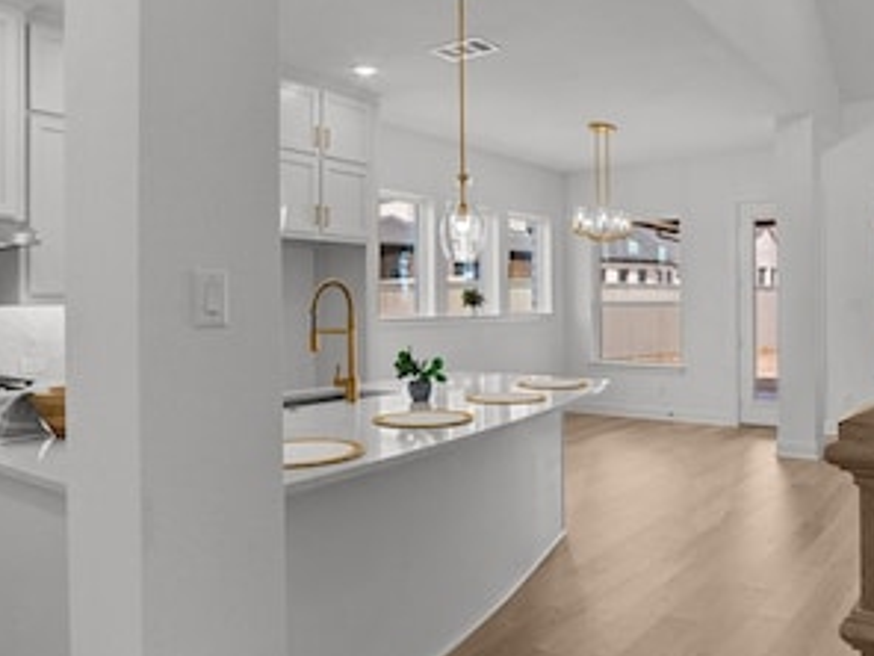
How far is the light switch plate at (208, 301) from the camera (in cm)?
159.2
